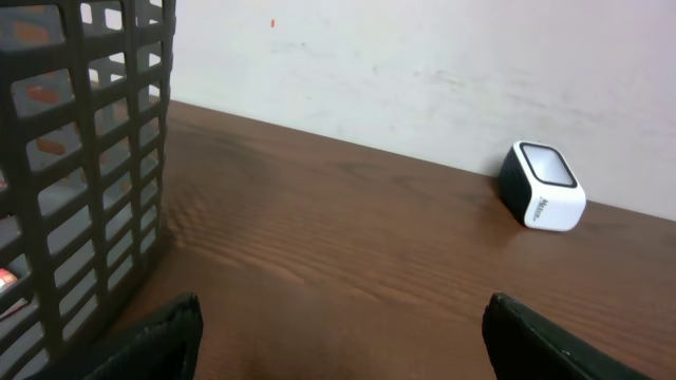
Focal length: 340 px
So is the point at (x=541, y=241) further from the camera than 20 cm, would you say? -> yes
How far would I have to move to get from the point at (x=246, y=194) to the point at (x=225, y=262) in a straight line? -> 11.9 cm
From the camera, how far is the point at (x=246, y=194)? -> 43.0 cm
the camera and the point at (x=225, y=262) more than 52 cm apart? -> no
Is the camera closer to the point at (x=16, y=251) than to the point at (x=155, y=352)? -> no
